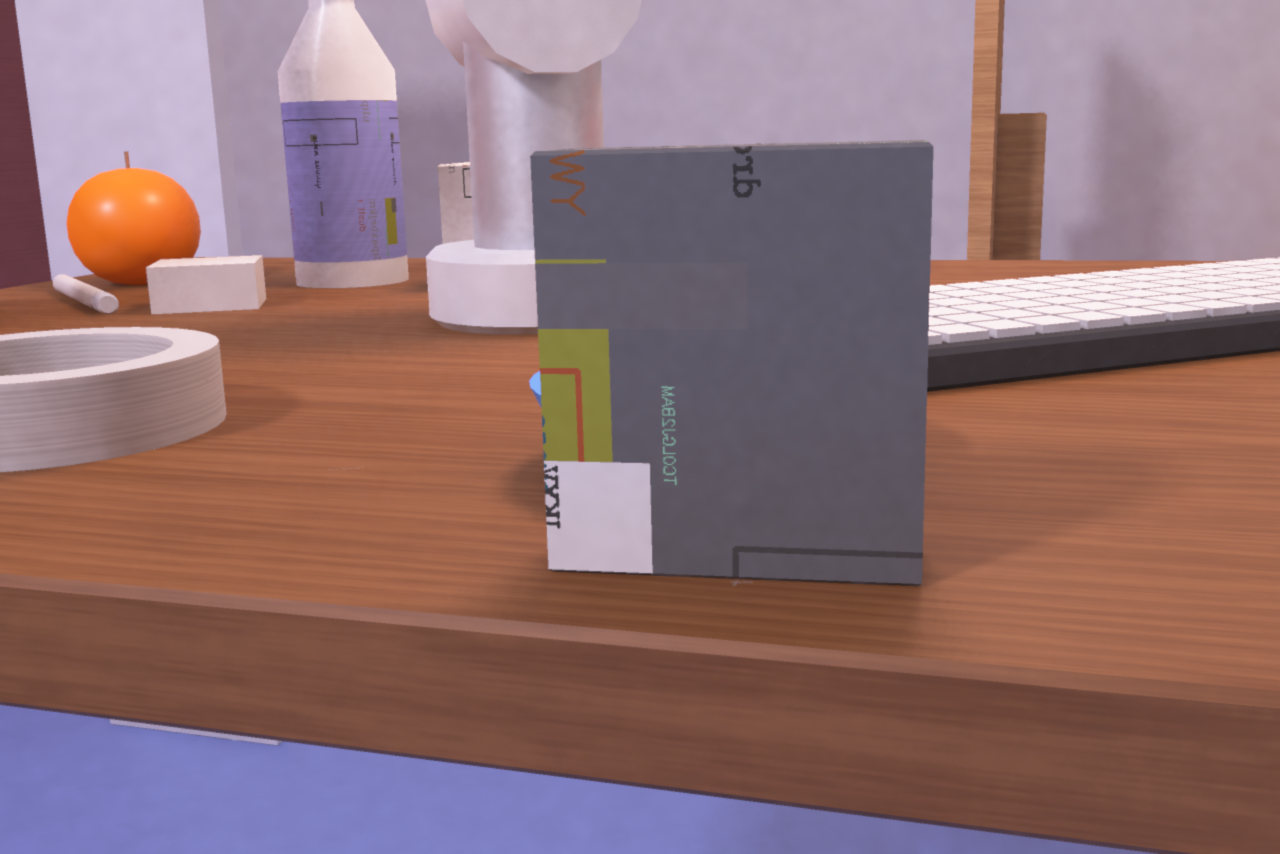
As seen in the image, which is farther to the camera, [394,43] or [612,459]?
[394,43]

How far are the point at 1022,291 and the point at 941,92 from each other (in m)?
2.431

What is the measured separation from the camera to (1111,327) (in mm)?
442

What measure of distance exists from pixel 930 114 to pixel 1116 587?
107.72 inches

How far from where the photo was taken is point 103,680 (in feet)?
0.842

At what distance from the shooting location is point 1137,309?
1.516 feet

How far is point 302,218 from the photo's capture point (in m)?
0.738

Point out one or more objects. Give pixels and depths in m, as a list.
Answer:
- block [206,284]: 0.651 m

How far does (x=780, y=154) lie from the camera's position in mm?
225

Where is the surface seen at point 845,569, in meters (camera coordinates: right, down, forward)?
(0.039, 0.027, 0.241)

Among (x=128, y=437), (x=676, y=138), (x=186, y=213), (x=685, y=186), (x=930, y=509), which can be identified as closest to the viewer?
(x=685, y=186)

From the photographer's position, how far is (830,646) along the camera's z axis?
213mm

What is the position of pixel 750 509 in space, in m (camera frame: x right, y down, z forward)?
(0.021, 0.016, 0.241)

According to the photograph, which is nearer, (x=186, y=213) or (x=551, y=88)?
(x=551, y=88)

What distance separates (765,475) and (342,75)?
1.816ft

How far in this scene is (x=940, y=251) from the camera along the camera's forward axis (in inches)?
113.17

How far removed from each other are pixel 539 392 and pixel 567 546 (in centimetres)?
7.0

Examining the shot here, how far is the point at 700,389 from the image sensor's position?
0.780ft
